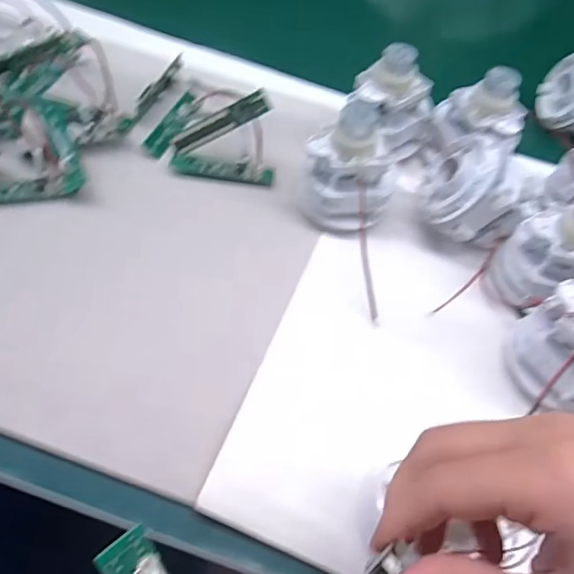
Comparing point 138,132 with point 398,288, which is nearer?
point 398,288

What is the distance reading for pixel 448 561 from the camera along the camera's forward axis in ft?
0.523

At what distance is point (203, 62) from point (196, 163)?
129 mm

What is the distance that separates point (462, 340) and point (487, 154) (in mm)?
127

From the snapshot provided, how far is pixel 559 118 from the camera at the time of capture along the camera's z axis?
18.51 inches

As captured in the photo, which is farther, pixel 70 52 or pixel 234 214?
pixel 70 52

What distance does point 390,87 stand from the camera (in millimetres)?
383

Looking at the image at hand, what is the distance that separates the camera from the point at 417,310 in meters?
0.352

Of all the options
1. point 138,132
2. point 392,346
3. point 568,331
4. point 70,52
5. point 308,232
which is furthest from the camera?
point 70,52

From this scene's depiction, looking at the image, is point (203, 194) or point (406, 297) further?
point (203, 194)

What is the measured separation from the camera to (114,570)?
0.561 ft

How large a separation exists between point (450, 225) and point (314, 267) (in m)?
0.102

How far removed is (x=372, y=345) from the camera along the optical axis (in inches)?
13.06

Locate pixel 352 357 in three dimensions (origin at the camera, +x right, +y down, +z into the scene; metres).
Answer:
(0.043, 0.046, 0.325)

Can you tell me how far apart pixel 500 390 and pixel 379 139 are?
18.6 centimetres

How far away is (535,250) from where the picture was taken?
341 mm

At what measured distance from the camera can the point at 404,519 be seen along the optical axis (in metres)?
0.165

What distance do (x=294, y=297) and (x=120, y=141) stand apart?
207mm

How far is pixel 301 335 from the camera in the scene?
12.95 inches

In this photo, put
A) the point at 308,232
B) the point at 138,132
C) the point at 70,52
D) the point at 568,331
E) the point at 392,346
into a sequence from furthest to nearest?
the point at 70,52 > the point at 138,132 > the point at 308,232 > the point at 392,346 > the point at 568,331

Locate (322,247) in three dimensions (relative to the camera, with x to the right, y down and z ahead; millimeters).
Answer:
(26, -29, 373)

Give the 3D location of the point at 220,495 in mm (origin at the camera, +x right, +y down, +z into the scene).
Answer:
(-35, 110, 266)

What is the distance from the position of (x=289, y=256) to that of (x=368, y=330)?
81 mm
